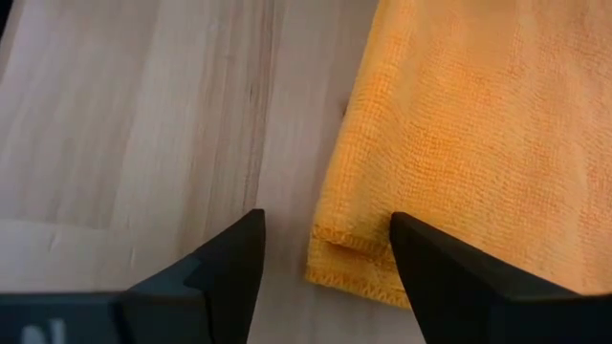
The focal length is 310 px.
**Under 0.14 m from the camera, point column 295, row 273? True or false?**
true

**Say the depth of point column 172, row 56.**
Looks like 0.106 m.

**Depth check: is point column 452, row 268 in front of point column 315, row 291 from the camera's point of view? True or false?**
true

**Say the depth of point column 455, row 197.**
It's 0.119 m away.

**How far off is point column 16, row 23 from whoever took this picture?**
About 0.096 m from the camera.

**Between point column 16, row 23 and point column 410, row 315, what's the distance?**
Estimated: 0.164 m.

